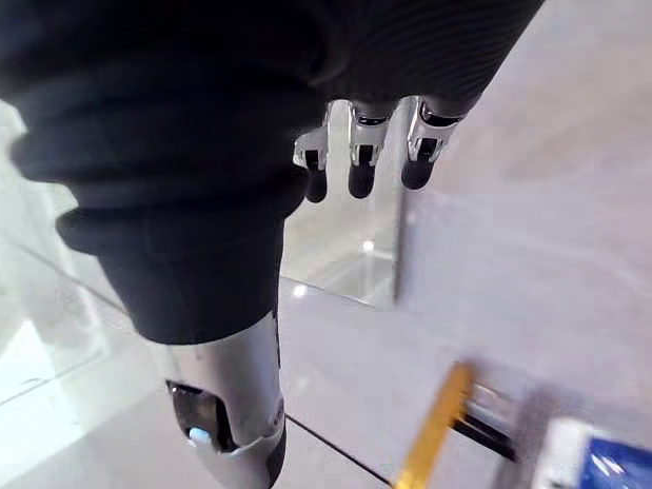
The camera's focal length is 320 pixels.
Q: distance from camera to the point at (270, 268)?
A: ~2.5 inches.
Q: How big is the depth gap between the point at (639, 446) and the point at (234, 152)?
A: ~5.7 inches.
Q: Is the point at (343, 64) nearer than 4 inches to the camera or not?
A: Yep.
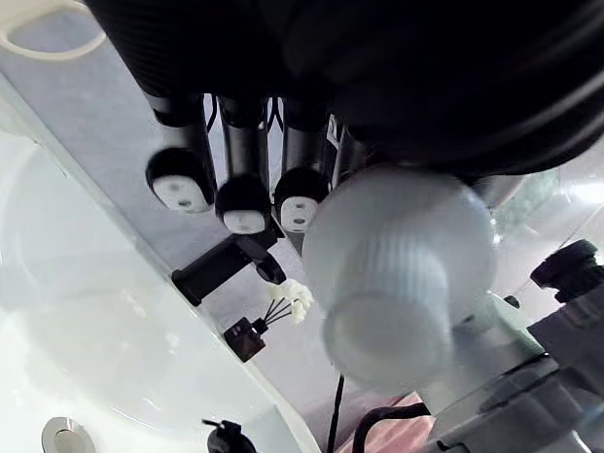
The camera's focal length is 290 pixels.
Q: distance from camera to the point at (577, 394)?
A: ~3.0 inches.
Q: Is the point at (153, 272) nearer than 30 inches to the camera or not?
A: Yep.
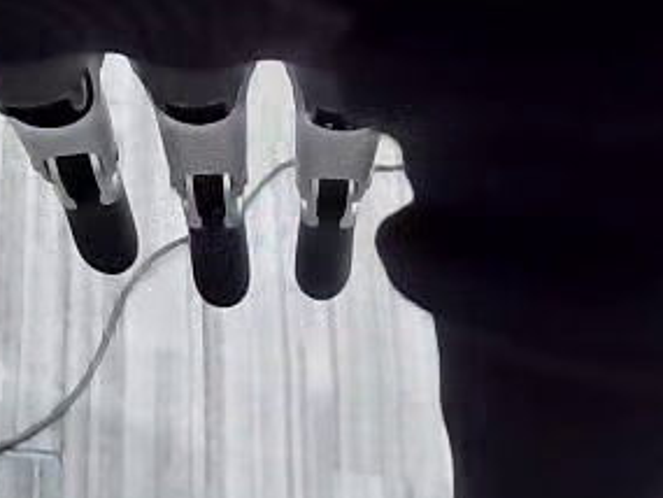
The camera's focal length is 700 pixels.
Q: distance from camera to the point at (159, 494)?
A: ~26.5 inches.
Q: Is the point at (612, 450) nearer than 0.99 inches to the camera or not?
A: Nope.
